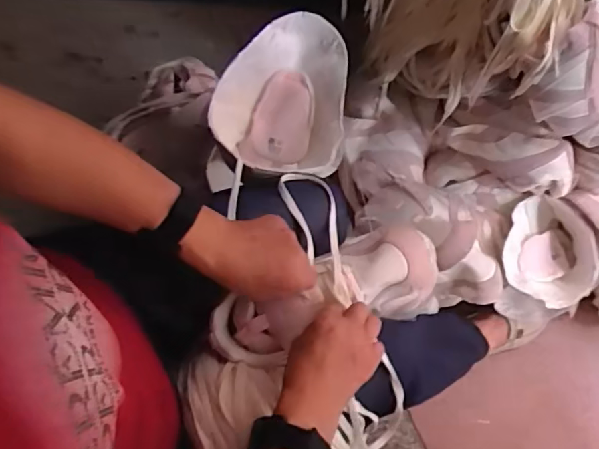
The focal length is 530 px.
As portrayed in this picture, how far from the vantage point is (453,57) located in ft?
2.707

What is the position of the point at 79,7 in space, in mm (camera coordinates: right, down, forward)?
(-448, -445, 1107)

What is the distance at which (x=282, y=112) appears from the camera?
0.714 meters

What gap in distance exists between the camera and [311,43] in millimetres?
694

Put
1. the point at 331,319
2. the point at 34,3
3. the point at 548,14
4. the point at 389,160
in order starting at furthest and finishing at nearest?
the point at 34,3
the point at 389,160
the point at 548,14
the point at 331,319

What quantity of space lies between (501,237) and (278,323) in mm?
448

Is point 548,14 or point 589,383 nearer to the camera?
point 548,14

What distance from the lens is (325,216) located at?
589 mm

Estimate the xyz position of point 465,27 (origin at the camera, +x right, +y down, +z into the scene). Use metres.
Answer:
(0.251, -0.299, 0.782)

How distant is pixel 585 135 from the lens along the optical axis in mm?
691

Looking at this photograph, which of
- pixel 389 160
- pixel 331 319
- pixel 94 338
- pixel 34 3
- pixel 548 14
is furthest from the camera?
pixel 34 3

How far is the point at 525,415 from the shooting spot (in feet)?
3.079

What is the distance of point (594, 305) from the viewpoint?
0.936 meters

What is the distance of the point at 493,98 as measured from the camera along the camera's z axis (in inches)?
34.12

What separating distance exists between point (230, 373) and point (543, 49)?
54.3 centimetres

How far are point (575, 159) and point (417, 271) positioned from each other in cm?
47.7

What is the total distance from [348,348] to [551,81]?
424 millimetres

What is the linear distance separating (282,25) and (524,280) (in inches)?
21.25

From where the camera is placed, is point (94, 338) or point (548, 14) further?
point (548, 14)

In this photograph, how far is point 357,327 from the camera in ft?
1.600

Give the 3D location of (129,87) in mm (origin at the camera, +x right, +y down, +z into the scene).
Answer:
(-354, -287, 1123)

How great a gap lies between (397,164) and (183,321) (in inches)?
18.32

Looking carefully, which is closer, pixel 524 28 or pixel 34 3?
pixel 524 28
